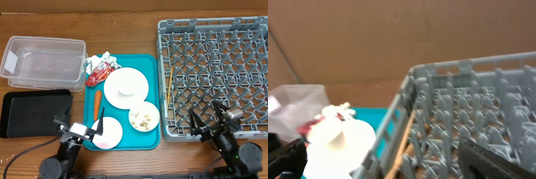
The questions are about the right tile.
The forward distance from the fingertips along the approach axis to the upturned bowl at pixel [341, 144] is 20 centimetres.
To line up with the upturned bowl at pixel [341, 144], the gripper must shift left.
